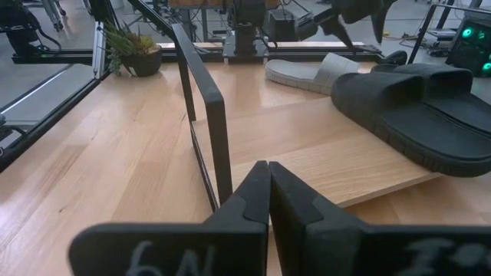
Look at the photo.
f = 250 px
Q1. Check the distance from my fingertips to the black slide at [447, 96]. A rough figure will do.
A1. Around 380 mm, I'd say.

